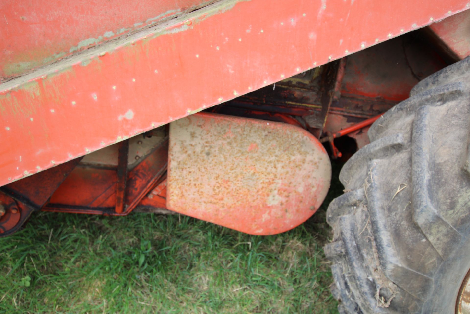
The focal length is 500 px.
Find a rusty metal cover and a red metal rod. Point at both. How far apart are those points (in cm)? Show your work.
Rusty metal cover: at (245, 172), depth ≈ 230.9 cm
Red metal rod: at (356, 126), depth ≈ 237.4 cm
Difference across the image ≈ 56.4 cm
Depth difference = 237.4 - 230.9 = 6.5 cm
Straight-line distance = √(difference across the image² + depth difference²) = √(56.4² + 6.5²) = 56.8 cm
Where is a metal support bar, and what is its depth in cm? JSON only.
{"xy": [122, 175], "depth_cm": 242.8}
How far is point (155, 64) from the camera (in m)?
1.73
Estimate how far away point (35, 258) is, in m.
2.61
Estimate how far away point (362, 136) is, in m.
2.41
